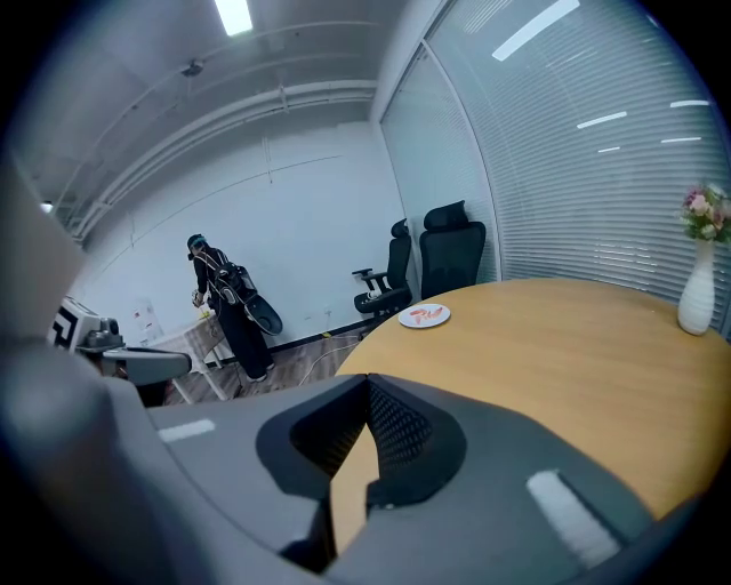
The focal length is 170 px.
The distance between the lens and the surface at (x=262, y=173) is 1.52 meters.
Along the camera's viewing axis, the surface at (x=414, y=229) is 1.62 meters out.
Between the surface at (x=390, y=206) and the surface at (x=226, y=291), the one lying at greater depth is the surface at (x=390, y=206).
The distance from the camera to the surface at (x=447, y=243) is 1.03 meters.
